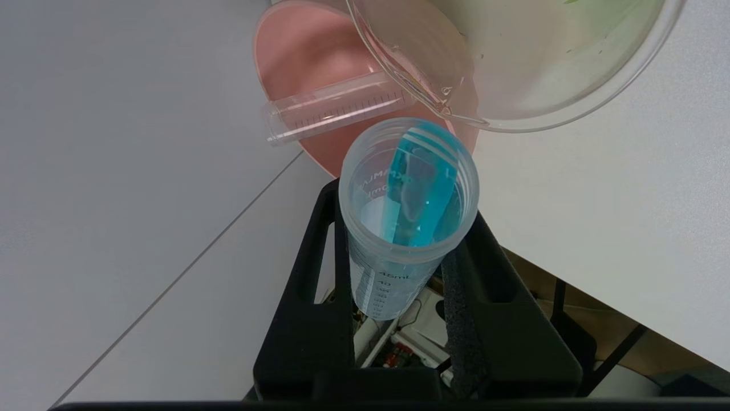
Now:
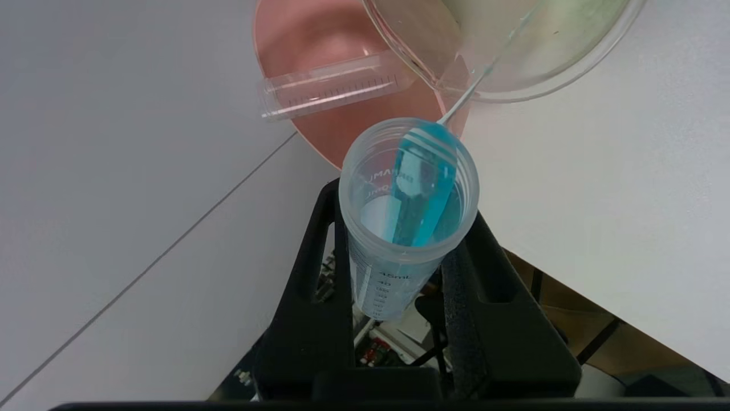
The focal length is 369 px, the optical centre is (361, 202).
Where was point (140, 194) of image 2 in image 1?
[149, 222]
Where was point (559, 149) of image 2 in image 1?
[578, 158]
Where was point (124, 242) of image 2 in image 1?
[136, 271]
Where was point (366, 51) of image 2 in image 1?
[371, 68]
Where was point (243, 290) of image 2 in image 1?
[258, 310]
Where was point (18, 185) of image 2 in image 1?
[28, 223]
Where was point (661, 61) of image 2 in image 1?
[688, 63]
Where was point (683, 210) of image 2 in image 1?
[720, 218]
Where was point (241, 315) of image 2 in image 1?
[258, 335]
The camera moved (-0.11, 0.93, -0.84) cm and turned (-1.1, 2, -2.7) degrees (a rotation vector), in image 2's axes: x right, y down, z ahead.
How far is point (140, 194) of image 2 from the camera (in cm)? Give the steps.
Match in image 1: (149, 222)
Lens distortion: small
Corrected for the turn = (149, 222) rotated by (1.1, -2, 2.7) degrees = (131, 205)
Parallax in y = 205 - 194 = 11 px
Pixels from centre = 205 - 202 = 3 px
Depth = (focal length · move down - pixels from centre · move ahead) / parallax = (369 · 0.93 - 3 · (-0.84)) / 11 = (343.17 - (-2.52)) / 11 = 345.69 / 11 = 31.4 cm
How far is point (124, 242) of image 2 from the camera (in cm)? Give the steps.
Match in image 1: (136, 271)
Lens distortion: small
Corrected for the turn = (136, 271) rotated by (1.1, -2, 2.7) degrees = (116, 254)
Parallax in y = 254 - 242 = 12 px
Pixels from centre = 254 - 202 = 52 px
Depth = (focal length · move down - pixels from centre · move ahead) / parallax = (369 · 0.93 - 52 · (-0.84)) / 12 = (343.17 - (-43.68)) / 12 = 386.85 / 12 = 32.2 cm
